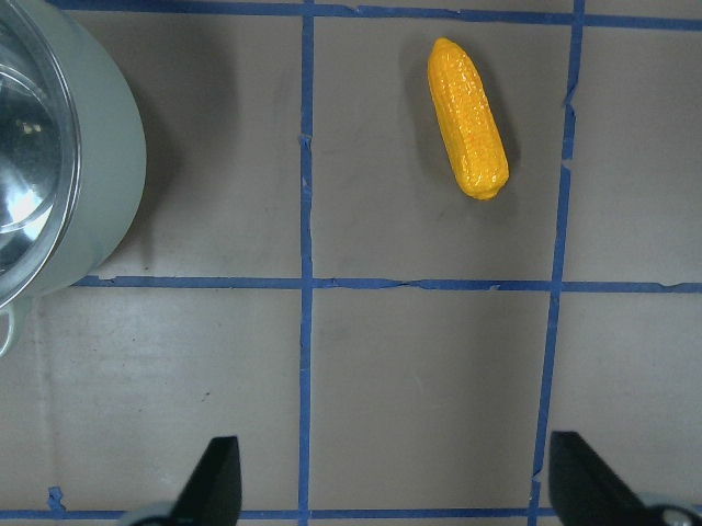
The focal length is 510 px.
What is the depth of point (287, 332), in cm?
48.0
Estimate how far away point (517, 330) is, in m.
0.489
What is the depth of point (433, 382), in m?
0.495
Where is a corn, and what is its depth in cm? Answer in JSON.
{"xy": [466, 123], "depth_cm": 41.7}
